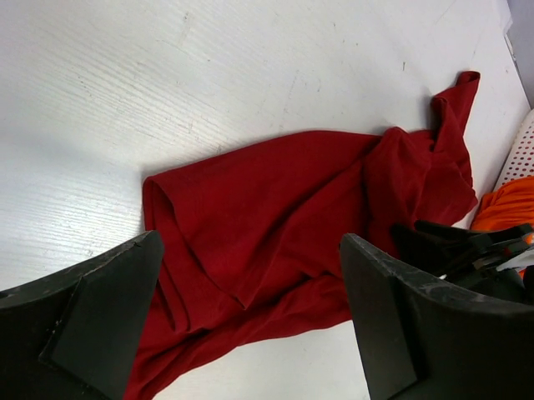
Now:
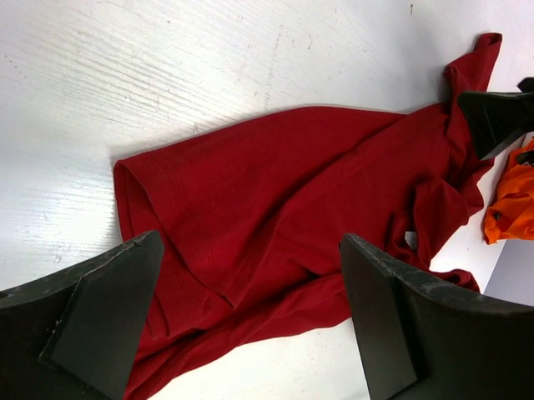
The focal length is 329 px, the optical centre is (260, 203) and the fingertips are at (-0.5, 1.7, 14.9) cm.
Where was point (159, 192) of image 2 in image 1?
[182, 204]
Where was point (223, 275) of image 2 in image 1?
[235, 279]
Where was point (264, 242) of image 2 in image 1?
[271, 250]
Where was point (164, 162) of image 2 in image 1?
[188, 178]
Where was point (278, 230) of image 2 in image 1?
[283, 239]
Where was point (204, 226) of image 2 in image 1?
[219, 235]
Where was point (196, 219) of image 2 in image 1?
[212, 229]
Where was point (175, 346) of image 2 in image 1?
[184, 344]
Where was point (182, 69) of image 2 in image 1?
[214, 99]
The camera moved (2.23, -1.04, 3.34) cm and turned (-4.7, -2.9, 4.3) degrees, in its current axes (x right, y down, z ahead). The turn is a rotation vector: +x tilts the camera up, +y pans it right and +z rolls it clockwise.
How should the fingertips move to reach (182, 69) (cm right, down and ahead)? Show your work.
Match in image 1: (214, 99)
Lens distortion: small
With the camera's turn undone = (214, 99) rotated by (4.7, 2.9, -4.3) degrees = (221, 73)
Shift in x = 221 - 182 = 39 px
Pixels from centre = 221 - 260 = -39 px
Depth = (focal length × move right - pixels from centre × move ahead) / shift = (329 × 2.23 - (-39) × 3.34) / 39 = (733.67 - (-130.26)) / 39 = 863.93 / 39 = 22.2 cm
Right of the camera = (x - centre x) × depth / focal length = (182 - 260) × 22.2 / 329 = -5.3 cm
Down from the camera = (y - centre y) × depth / focal length = (69 - 203) × 22.2 / 329 = -9.0 cm
From the fingertips = (right, down, depth) - fingertips = (-5.3, -9.0, 22.2) - (-0.5, 1.7, 14.9) = (-4.8, -10.7, 7.3) cm
If I closed now, would that point be between the fingertips? no
